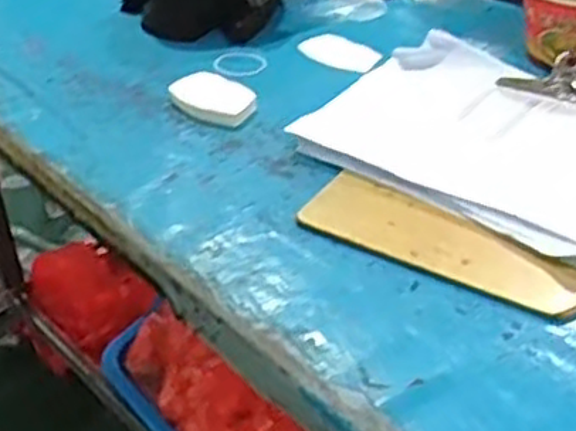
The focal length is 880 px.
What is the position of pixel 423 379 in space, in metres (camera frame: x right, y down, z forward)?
(0.085, 0.104, 0.581)

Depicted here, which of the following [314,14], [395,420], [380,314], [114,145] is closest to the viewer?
[395,420]

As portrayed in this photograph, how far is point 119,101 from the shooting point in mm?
895

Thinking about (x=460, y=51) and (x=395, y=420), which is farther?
(x=460, y=51)

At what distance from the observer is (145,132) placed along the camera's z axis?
0.848m

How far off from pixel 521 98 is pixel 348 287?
0.286 metres

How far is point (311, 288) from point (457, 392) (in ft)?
0.444

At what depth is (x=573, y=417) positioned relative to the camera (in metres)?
0.558

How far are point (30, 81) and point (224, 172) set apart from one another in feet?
0.959

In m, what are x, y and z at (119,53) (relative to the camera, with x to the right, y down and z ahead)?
(-0.194, -0.188, 0.991)

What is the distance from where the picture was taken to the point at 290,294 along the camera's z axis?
657 mm

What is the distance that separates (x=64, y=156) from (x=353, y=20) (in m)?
0.379

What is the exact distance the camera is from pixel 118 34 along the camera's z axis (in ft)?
3.416

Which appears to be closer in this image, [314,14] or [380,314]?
[380,314]

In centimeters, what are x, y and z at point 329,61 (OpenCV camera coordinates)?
(4.5, -16.4, 93.5)

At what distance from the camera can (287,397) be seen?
23.40 inches

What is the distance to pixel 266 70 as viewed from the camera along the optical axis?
3.053 ft

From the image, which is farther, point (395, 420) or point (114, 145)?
point (114, 145)

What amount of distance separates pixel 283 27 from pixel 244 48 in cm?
7.1

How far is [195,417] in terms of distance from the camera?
130.9 cm

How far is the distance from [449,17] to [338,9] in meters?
0.151

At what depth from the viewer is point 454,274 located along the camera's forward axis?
0.656 meters

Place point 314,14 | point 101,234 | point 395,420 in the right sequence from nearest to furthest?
point 395,420, point 101,234, point 314,14
